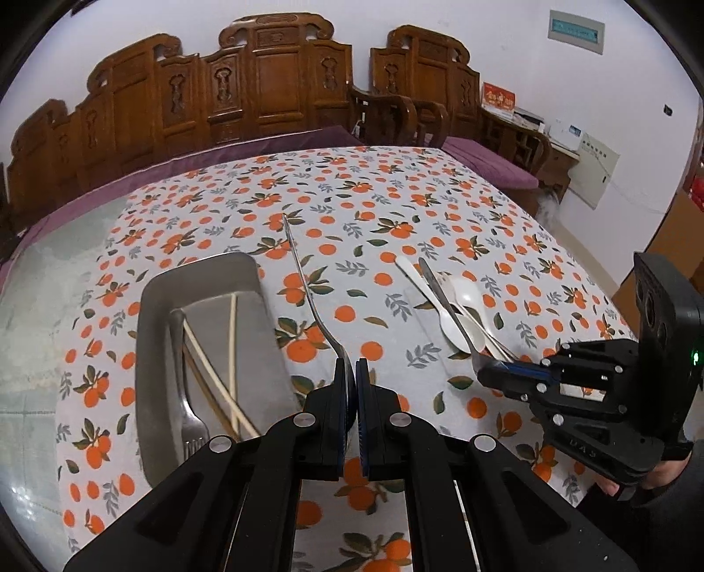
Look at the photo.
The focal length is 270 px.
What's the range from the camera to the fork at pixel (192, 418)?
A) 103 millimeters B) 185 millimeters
B) 185 millimeters
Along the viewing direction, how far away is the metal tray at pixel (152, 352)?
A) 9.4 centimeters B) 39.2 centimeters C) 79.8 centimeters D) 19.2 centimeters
D) 19.2 centimeters
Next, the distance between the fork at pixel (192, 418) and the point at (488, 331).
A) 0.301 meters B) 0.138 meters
A) 0.301 meters
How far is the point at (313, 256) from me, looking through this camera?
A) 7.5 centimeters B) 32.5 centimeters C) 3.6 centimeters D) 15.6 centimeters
B) 32.5 centimeters
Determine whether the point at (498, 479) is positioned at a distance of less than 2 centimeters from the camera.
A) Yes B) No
B) No
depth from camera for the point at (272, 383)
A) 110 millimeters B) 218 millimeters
B) 218 millimeters
